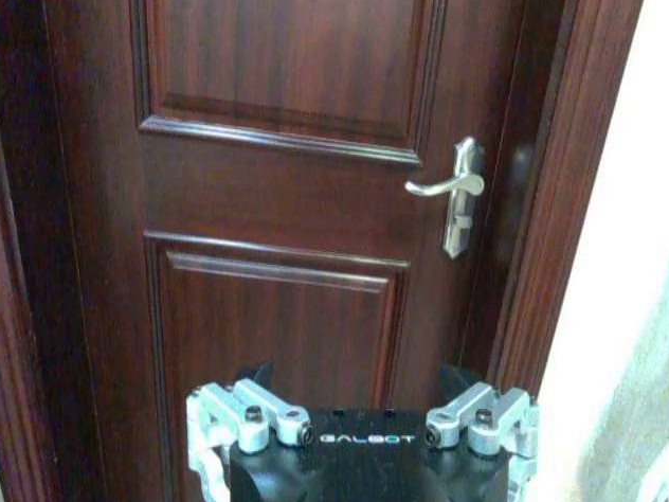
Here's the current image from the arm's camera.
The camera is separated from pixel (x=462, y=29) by 0.469 m.
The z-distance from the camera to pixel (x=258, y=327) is 0.586 m.
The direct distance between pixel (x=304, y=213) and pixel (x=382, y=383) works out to 0.266 m.
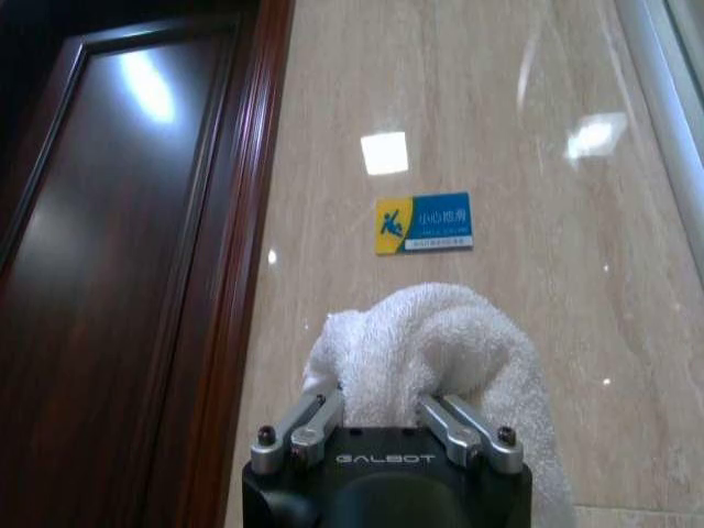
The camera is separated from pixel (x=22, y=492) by 0.514 m.
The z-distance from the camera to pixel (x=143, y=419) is 0.511 m.
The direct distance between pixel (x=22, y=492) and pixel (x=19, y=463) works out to 0.036 m.
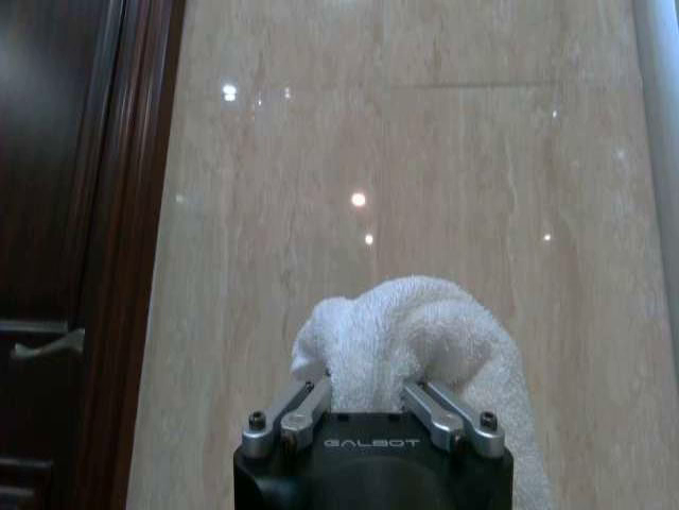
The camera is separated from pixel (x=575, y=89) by 0.296 m.
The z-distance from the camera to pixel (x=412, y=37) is 0.332 m.
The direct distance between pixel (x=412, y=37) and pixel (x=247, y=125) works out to 0.173 m.
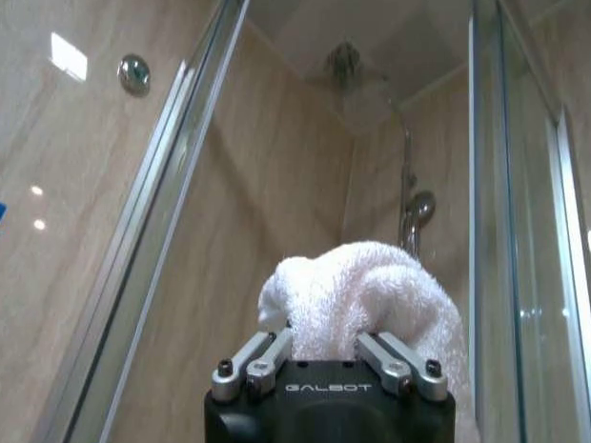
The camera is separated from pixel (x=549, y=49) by 0.974 m.
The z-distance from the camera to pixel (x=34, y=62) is 0.839 m.
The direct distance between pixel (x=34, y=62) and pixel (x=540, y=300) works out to 1.305 m.
